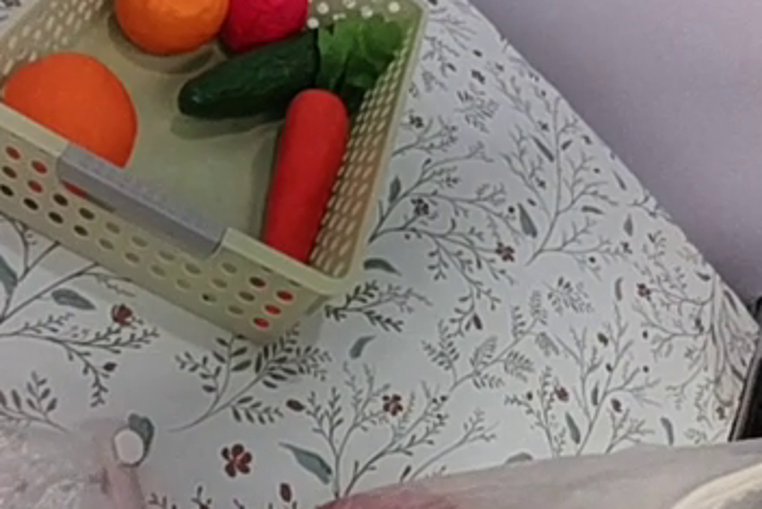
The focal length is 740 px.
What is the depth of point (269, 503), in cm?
34.8
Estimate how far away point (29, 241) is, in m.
0.347
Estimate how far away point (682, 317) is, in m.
0.645
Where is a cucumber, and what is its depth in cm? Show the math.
Position in the image: (256, 81)
Edge pixels: (242, 55), (262, 113)
Size in pixels = sqrt((262 - 242)^2 + (113 - 55)^2) = 61 px
True size ≈ 3.9 cm
Distance = focal length * true size / size in pixels = 740 * 3.9 / 61 = 47.3 cm
